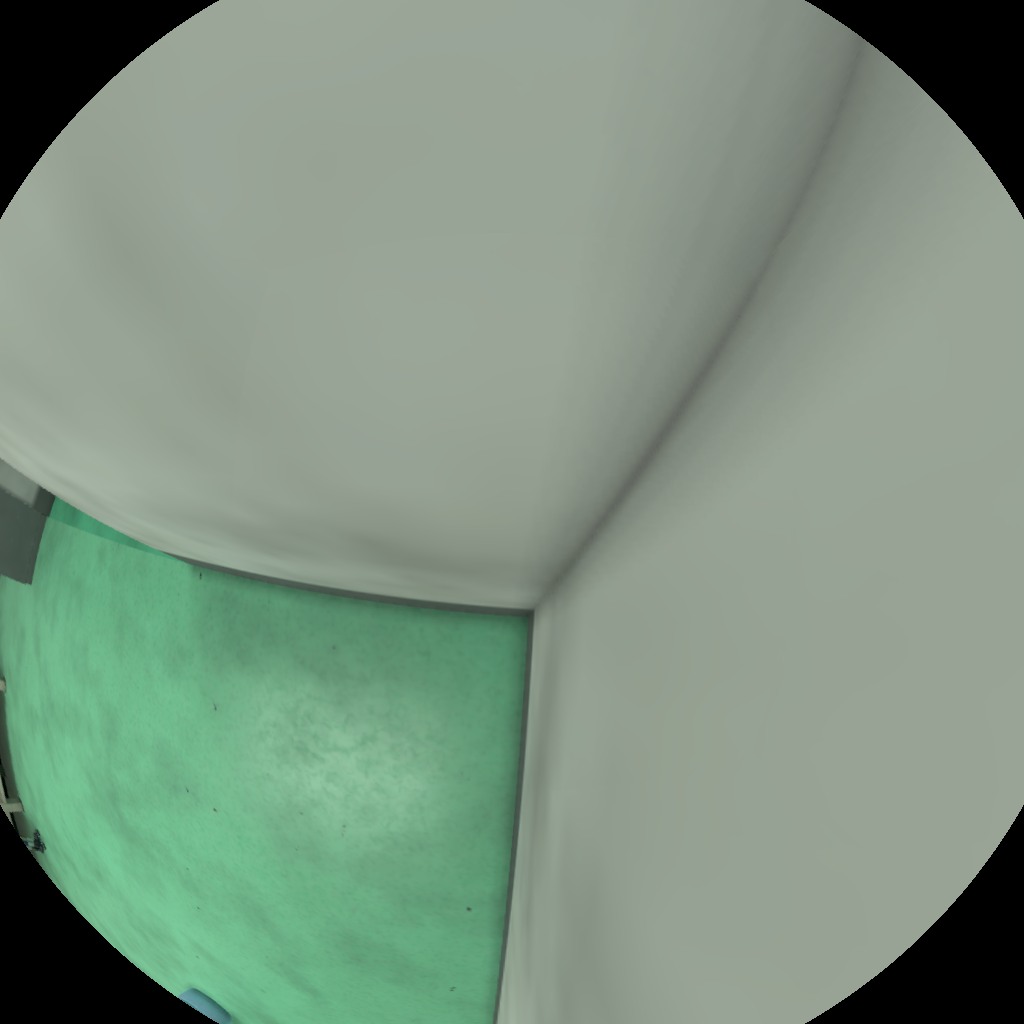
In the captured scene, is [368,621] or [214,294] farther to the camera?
[368,621]

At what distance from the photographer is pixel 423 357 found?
0.097 meters

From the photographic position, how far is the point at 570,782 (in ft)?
0.646

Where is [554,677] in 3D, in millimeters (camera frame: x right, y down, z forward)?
(42, 165, 328)

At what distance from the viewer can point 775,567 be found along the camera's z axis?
0.059 meters

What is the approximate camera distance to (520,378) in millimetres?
104

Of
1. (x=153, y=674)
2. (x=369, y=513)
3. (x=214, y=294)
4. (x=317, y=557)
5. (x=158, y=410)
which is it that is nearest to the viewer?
(x=214, y=294)

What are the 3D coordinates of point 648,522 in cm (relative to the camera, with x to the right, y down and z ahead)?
(5.5, 0.4, 13.5)

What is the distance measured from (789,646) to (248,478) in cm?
26.0

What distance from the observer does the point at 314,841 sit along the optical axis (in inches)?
20.19

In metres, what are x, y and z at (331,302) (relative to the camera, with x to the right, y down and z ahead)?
(-0.048, -0.056, 0.075)

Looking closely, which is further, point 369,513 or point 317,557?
point 317,557

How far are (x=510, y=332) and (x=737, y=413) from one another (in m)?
0.063

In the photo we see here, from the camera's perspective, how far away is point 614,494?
0.570 feet

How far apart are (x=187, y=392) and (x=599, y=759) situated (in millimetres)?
264

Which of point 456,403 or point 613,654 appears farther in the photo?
point 613,654

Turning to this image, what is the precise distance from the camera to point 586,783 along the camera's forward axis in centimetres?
16.2

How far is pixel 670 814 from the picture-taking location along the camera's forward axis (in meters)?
0.073

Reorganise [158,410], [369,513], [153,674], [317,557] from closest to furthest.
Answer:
1. [158,410]
2. [369,513]
3. [317,557]
4. [153,674]

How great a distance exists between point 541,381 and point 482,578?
310mm

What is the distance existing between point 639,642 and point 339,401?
14.8 cm

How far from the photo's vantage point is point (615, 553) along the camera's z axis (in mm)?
177

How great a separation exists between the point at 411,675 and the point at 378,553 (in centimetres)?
51.3
